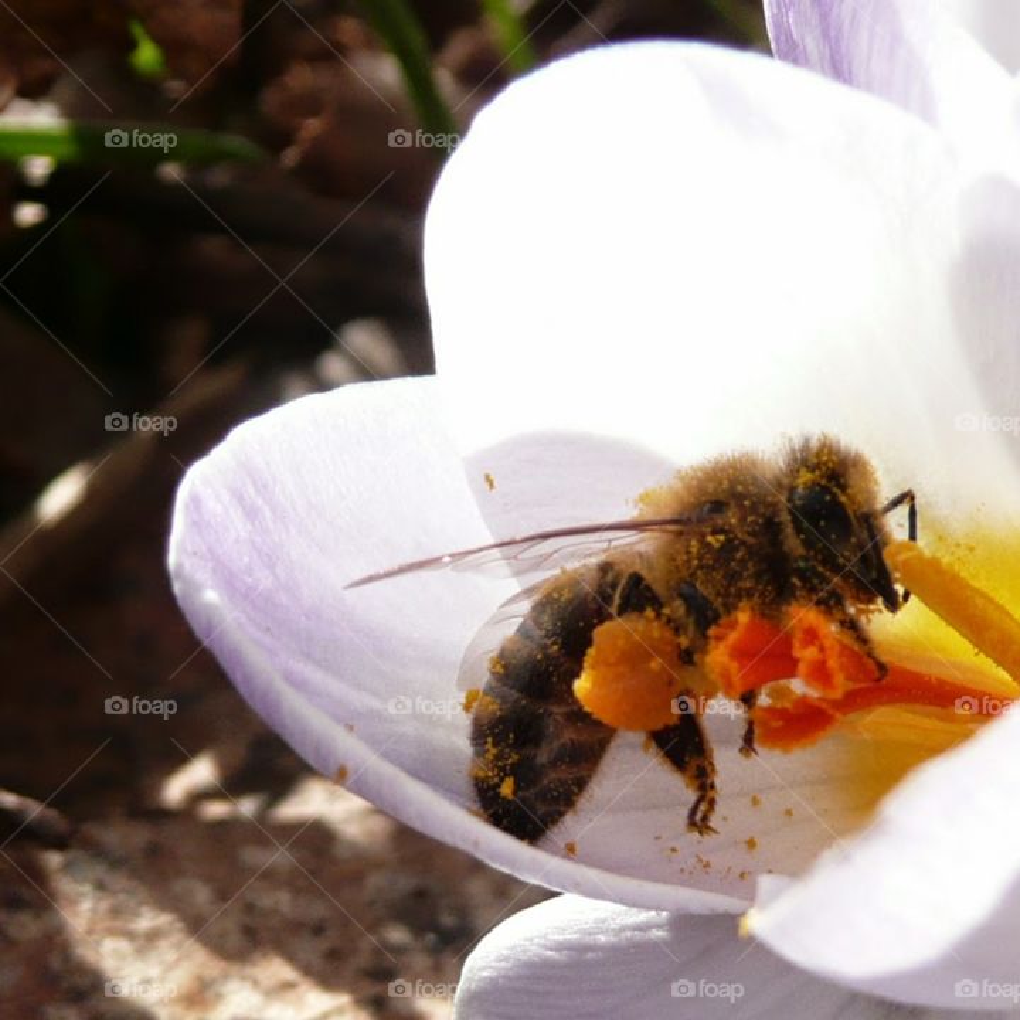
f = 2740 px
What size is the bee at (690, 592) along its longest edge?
About 1.3 cm
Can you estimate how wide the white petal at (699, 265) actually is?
About 1.5 cm
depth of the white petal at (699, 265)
About 7.8 cm
